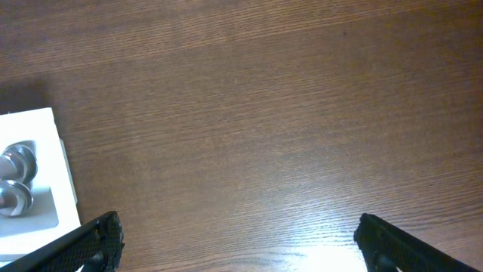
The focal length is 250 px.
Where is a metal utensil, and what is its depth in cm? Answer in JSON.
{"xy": [16, 193], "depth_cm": 24.8}
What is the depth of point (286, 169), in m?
0.30
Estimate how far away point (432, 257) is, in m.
0.06
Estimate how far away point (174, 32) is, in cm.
28.5
